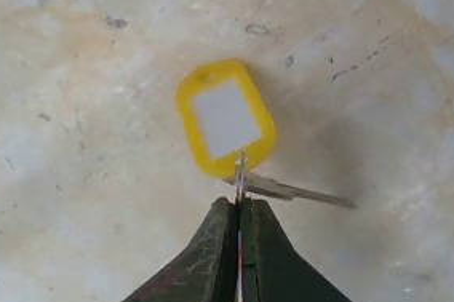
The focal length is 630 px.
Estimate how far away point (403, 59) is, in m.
0.18
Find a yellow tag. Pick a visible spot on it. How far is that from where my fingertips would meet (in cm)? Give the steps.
Where the fingertips would meet: at (244, 211), depth ≈ 14.9 cm
Yellow tag: at (226, 120), depth ≈ 16.5 cm
Ahead = object depth − fingertip depth = 16.5 − 14.9 = 1.6 cm
Right of the fingertips ≈ -0.5 cm
Down from the fingertips ≈ -2.2 cm
Distance = √(ahead² + right² + down²) = √(1.6² + (-0.5)² + (-2.2)²) = 2.8 cm
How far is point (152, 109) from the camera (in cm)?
19.1
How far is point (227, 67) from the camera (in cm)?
18.0
